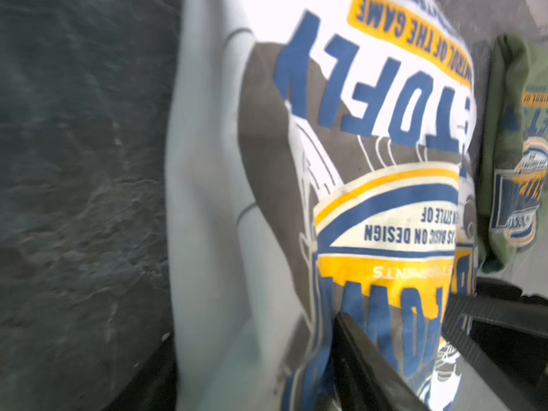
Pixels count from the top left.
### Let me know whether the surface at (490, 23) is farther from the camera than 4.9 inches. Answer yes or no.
Yes

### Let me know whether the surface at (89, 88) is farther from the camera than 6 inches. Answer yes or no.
No

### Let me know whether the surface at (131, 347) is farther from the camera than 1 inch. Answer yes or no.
Yes

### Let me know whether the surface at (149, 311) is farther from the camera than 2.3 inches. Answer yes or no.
Yes

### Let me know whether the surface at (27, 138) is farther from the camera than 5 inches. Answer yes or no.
No

